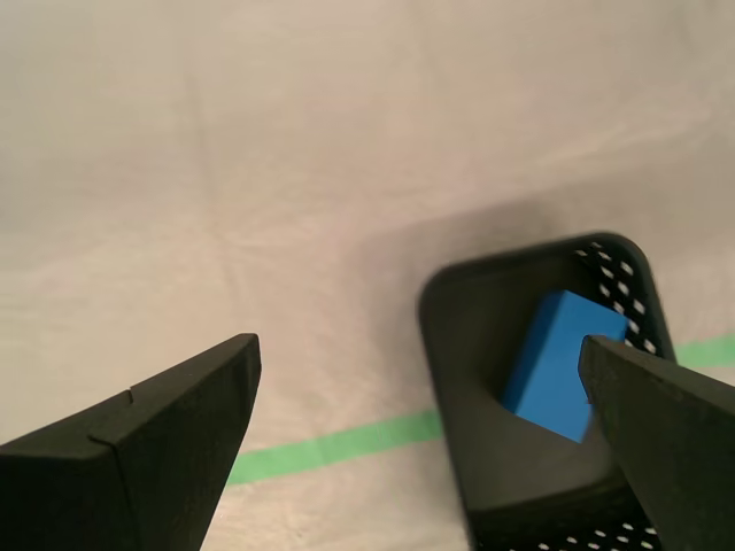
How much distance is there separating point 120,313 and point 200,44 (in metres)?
0.203

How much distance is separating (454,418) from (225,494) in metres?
0.162

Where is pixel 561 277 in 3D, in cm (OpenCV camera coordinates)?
(12.6, -0.2, 30.8)

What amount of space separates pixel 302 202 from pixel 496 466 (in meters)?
0.223

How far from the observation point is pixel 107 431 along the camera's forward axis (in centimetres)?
6.1

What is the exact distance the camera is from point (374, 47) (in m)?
0.324

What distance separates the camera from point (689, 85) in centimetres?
31.9

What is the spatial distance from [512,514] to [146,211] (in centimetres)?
32.5

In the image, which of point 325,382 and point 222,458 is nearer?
point 222,458

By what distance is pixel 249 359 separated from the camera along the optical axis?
9.9 centimetres

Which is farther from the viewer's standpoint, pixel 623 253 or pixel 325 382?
pixel 325 382

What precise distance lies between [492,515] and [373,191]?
0.233 metres

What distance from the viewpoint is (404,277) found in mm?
311

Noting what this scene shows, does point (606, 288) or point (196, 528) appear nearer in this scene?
point (196, 528)

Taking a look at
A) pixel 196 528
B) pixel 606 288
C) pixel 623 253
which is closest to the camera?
pixel 196 528

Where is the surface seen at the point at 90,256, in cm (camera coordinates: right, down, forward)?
(-20.2, -1.7, 31.5)

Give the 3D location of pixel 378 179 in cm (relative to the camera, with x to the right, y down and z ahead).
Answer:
(0.1, -7.1, 31.6)

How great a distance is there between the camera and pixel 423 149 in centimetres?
31.7

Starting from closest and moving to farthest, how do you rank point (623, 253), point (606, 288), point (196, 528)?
point (196, 528), point (623, 253), point (606, 288)

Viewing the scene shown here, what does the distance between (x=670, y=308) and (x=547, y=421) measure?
0.131m

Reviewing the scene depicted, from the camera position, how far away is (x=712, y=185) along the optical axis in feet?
1.032

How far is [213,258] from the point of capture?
0.314 metres

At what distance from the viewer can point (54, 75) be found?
1.069 feet
